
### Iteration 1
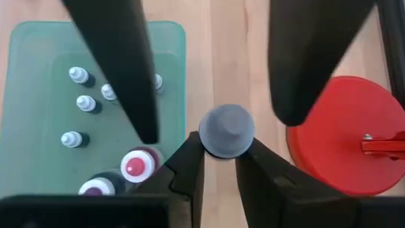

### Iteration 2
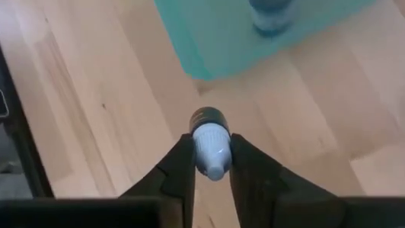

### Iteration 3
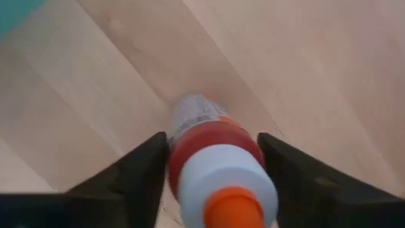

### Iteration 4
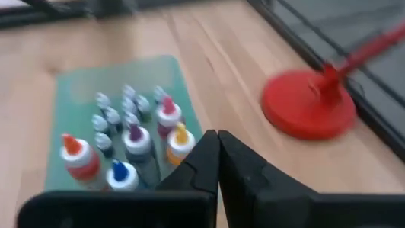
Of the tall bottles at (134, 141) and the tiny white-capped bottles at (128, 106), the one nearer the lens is the tall bottles.
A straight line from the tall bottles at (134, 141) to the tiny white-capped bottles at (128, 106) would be 12.5 cm long.
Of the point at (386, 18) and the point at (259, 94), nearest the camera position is the point at (259, 94).
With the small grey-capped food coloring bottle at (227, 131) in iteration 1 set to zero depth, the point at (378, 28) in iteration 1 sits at 27.9 cm.
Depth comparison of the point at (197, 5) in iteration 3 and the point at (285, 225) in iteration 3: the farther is the point at (197, 5) in iteration 3.
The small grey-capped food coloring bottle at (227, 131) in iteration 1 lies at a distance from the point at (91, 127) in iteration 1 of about 27.5 cm.
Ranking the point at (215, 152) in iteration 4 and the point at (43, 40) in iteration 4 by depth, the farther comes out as the point at (43, 40) in iteration 4.
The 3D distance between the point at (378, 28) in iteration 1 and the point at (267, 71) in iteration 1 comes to 17.6 cm.
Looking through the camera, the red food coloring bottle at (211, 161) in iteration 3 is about 7.1 cm away.
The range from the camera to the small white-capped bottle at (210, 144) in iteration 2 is 9.5 cm.
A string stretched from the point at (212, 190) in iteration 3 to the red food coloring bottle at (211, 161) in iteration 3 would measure 0.8 cm.
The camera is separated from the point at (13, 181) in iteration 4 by 32.6 cm.
